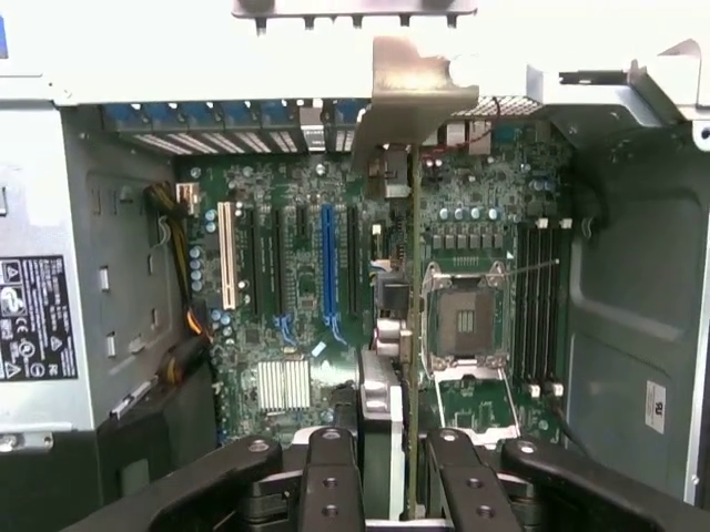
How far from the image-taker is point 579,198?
35.7 cm

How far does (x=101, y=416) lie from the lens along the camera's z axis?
0.233 meters

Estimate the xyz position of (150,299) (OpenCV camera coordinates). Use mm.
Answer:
(-141, 20, 302)

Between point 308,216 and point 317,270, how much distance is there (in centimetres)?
4.6

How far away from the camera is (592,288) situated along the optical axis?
0.347m

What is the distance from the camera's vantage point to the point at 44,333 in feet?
0.713

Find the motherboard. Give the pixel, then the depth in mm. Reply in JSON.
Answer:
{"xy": [287, 321], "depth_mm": 366}

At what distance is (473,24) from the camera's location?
0.364 meters

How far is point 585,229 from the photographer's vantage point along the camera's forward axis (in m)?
0.352

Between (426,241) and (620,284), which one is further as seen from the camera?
(426,241)

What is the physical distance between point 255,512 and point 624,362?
30.3cm

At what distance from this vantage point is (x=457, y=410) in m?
0.385

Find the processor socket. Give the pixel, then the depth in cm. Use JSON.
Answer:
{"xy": [467, 321], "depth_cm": 37.6}

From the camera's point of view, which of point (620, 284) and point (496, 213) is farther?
point (496, 213)

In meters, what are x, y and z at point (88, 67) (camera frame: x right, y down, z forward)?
(-0.123, -0.095, 0.200)

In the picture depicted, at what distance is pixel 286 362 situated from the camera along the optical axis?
37.0 cm

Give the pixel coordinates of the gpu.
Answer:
(412, 221)

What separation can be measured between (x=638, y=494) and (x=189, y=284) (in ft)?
1.100

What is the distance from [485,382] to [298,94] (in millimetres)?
291

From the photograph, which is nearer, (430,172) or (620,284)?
(620,284)
